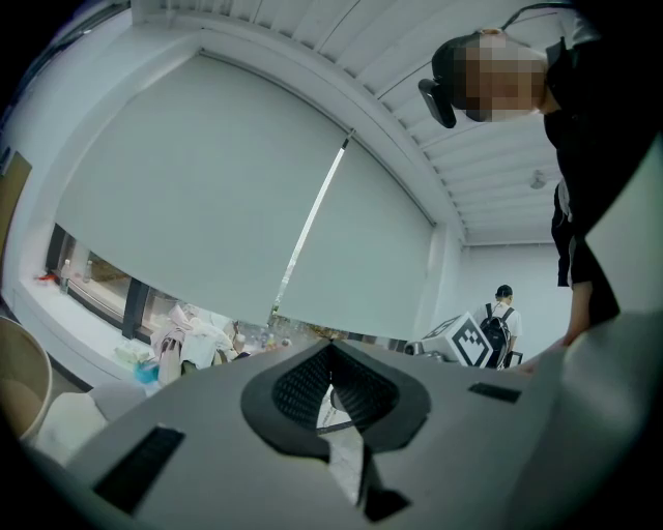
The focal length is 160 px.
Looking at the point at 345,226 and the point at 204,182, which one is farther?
the point at 345,226

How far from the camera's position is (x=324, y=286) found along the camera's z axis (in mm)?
1148

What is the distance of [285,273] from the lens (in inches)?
39.08

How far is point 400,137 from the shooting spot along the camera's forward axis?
129.5cm

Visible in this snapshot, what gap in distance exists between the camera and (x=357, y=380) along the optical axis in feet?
0.25

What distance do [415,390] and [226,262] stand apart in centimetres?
99.0

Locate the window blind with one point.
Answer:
[208, 197]

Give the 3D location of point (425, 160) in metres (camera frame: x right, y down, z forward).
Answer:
(1.113, -1.224, 1.497)

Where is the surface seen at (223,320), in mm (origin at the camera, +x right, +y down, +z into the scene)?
(-828, 436, 1020)

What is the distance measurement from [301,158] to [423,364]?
52.87 inches

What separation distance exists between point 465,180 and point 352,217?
1.77 meters

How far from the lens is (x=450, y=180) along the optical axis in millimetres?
1681

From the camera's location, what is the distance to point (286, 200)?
1003 mm

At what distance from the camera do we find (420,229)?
1963mm

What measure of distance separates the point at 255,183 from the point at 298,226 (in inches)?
15.97

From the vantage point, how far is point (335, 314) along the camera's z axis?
1184 millimetres

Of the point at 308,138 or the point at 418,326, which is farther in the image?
the point at 418,326

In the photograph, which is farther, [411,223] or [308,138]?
[411,223]
